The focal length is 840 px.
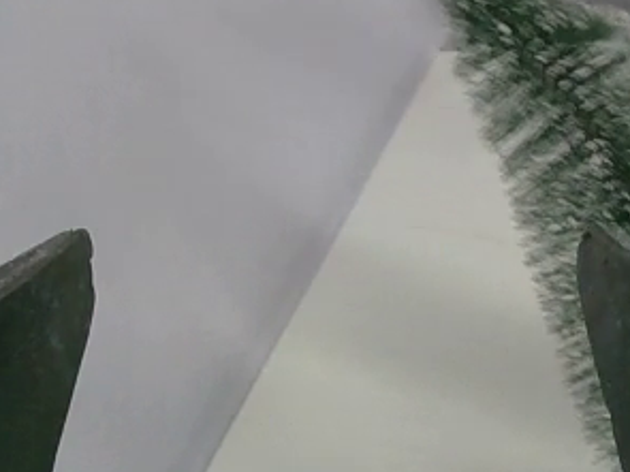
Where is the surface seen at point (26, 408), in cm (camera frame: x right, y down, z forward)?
(-4.1, 2.4, 12.3)

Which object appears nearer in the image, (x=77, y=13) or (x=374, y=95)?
(x=77, y=13)

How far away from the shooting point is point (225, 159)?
767 mm

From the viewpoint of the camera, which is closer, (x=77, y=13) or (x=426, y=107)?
(x=77, y=13)

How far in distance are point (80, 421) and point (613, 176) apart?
1.838 feet

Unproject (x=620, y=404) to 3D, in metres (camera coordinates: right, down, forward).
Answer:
(0.047, 0.026, 0.129)

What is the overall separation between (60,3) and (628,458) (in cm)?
61.4

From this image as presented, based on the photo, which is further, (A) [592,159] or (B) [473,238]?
(B) [473,238]

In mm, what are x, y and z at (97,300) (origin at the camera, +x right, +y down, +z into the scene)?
(-179, 51, 703)

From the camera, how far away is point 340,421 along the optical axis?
70.3cm

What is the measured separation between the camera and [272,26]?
780 mm

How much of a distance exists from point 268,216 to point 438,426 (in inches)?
10.60

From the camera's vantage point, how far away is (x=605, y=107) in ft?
0.838

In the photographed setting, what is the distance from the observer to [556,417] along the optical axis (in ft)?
1.915

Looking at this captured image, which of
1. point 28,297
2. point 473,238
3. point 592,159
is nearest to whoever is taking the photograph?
point 28,297

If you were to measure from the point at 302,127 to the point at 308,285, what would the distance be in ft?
0.515

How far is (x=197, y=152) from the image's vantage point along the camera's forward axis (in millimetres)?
745

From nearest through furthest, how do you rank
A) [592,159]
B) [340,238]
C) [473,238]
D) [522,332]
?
[592,159] < [522,332] < [473,238] < [340,238]

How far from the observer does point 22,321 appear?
0.392 ft

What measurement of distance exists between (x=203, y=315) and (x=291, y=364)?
3.60 inches

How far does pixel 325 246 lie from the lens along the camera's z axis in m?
0.854

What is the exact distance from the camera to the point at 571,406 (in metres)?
0.581

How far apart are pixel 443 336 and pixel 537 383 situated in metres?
0.099
